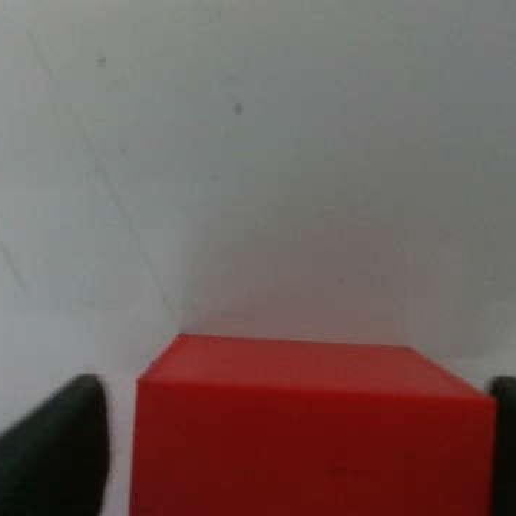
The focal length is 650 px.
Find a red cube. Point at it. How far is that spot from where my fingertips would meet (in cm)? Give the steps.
Where the fingertips would meet: pixel (291, 429), depth ~ 11.9 cm
Red cube: pixel (291, 429), depth ~ 9.0 cm
Ahead = object depth - fingertip depth = 9.0 - 11.9 = -2.9 cm
Right of the fingertips ~ -0.2 cm
Down from the fingertips ~ -0.8 cm
Straight-line distance = sqrt(ahead**2 + right**2 + down**2) = sqrt((-2.9)**2 + (-0.2)**2 + (-0.8)**2) = 3.0 cm
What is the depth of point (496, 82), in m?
0.138
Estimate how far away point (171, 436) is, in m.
0.090
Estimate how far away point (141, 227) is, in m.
0.138
